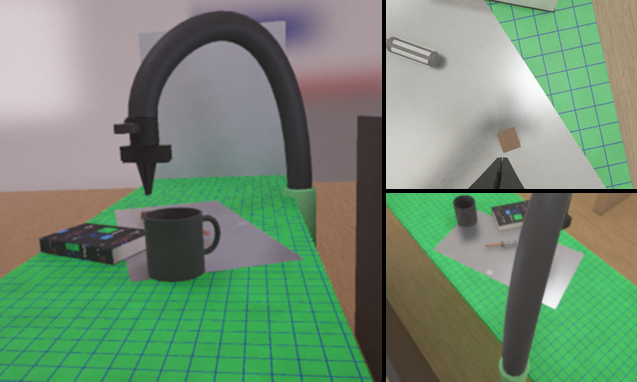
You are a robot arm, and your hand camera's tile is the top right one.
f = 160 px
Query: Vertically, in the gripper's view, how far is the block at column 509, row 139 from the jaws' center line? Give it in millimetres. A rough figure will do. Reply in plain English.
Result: In the gripper's frame, the block at column 509, row 139 sits relative to its pointing line, up or down, at 13 mm up.
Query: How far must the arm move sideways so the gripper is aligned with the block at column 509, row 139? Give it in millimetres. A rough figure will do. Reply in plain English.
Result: Seen from the wrist camera, the block at column 509, row 139 is offset from the fingertips by 5 mm to the right.
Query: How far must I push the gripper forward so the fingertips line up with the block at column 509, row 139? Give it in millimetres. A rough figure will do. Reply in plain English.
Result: The forward distance from the fingertips along the approach axis to the block at column 509, row 139 is 41 mm.
